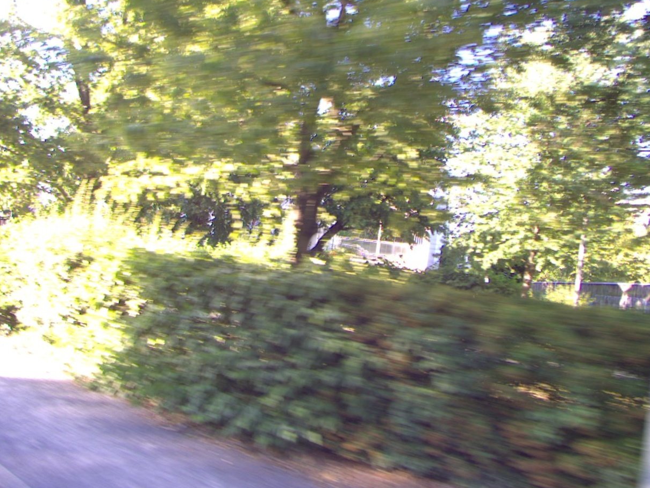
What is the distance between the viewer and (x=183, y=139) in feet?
12.5

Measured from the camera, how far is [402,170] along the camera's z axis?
6549 mm

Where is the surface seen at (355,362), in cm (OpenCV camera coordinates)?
(20, 77, 358)

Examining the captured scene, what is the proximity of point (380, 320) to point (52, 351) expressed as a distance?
450 cm

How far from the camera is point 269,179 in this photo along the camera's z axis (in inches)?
234

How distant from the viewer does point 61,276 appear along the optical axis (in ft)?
19.5

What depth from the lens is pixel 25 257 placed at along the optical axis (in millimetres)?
6450

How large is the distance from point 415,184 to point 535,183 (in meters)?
1.79

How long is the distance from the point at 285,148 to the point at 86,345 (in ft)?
8.87

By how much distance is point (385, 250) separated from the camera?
3221 centimetres

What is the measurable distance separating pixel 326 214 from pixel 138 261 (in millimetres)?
2769

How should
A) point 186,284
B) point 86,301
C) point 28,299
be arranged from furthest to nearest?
point 28,299, point 86,301, point 186,284

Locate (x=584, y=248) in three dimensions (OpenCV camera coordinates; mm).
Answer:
(7398, 156, 16035)

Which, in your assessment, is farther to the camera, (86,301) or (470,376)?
(86,301)

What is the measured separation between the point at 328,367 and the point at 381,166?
2.93m

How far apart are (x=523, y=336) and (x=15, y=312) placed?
6400 mm

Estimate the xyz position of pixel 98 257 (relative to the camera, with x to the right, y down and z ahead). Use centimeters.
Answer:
(-234, 13, 531)

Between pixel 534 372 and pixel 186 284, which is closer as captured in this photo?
pixel 534 372

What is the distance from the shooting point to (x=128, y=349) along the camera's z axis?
463 centimetres

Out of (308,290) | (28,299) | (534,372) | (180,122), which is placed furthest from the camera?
(28,299)

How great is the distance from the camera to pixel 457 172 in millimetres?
6213

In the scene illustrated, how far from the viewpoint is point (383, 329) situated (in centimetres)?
362

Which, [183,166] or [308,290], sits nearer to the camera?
[308,290]
